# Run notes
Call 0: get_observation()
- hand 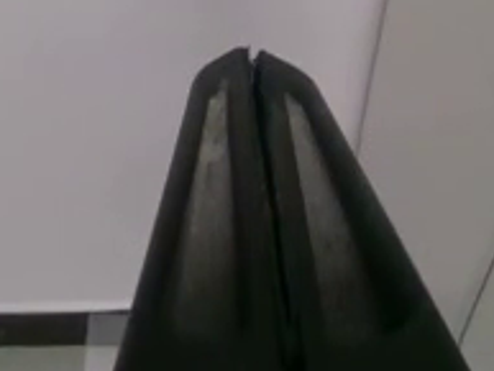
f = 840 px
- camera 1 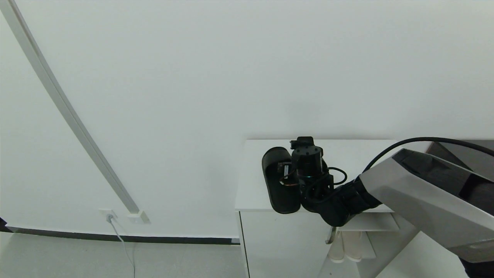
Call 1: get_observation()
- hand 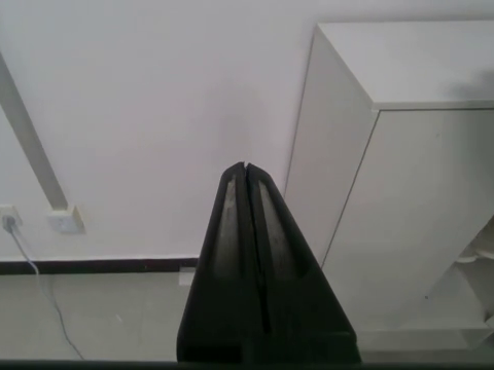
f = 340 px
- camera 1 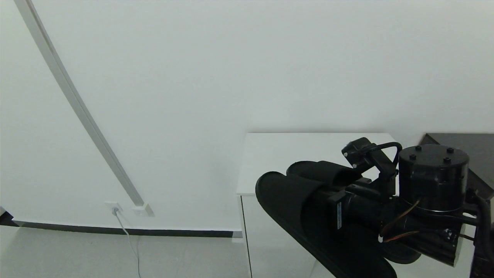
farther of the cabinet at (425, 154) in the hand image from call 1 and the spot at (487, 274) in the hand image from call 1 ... The spot at (487, 274) in the hand image from call 1.
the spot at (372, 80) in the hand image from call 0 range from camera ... 82.5cm.
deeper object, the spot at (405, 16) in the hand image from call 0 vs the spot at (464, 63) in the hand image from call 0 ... The spot at (405, 16) in the hand image from call 0.
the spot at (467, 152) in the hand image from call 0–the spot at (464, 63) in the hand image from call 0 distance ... 6.0cm.
